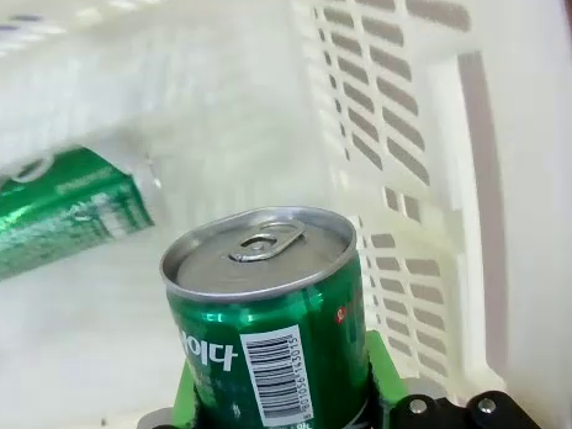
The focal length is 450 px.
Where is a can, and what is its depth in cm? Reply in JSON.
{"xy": [264, 282], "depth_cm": 9.6}
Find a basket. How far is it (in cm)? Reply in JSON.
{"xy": [396, 83], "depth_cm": 14.8}
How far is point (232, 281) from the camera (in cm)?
9.9
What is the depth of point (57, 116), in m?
0.224
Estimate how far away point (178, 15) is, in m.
0.219
